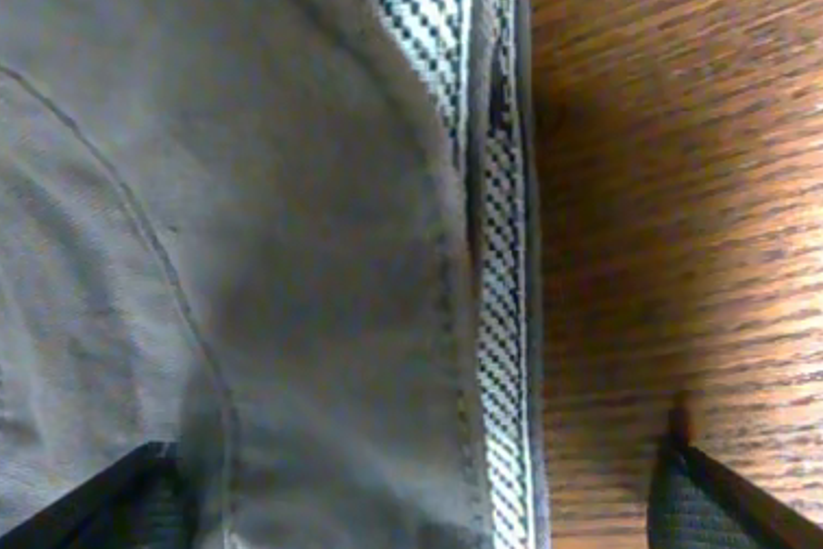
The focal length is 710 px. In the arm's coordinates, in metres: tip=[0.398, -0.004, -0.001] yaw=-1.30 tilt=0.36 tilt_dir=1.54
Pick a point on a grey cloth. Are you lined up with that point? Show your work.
Grey cloth: pixel (90, 138)
Going straight down, the gripper lands at: (434, 455)
Error right in the image ~ -0.052 m
Error up in the image ~ 0.042 m
Image right, in the arm's axes = (cos(yaw), sin(yaw)) = (cos(-1.30), sin(-1.30)) = (0.267, -0.964)
Image up, in the arm's axes = (-sin(yaw), cos(yaw)) = (0.964, 0.267)
Move = error right * image right + error up * image up = -0.052 * (0.267, -0.964) + 0.042 * (0.964, 0.267) = (0.027, 0.061) m
Goal = tip + move = (0.398, -0.004) + (0.027, 0.061) = (0.425, 0.057) m
Distance to move = sqrt(0.027**2 + 0.061**2) = 0.067 m
Lined up (within 0.02 m)? 0.067 >= 0.02, so no
